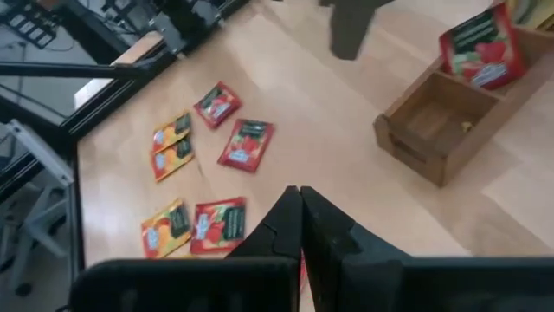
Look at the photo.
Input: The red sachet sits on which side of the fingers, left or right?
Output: right
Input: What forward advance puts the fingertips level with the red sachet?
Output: 18.8 centimeters
